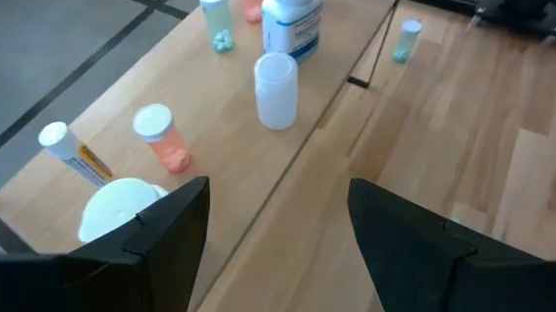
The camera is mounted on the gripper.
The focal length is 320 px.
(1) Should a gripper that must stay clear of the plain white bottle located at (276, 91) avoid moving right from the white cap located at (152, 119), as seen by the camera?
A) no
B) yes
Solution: B)
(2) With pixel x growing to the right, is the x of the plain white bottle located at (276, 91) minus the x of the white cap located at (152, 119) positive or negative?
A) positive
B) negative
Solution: A)
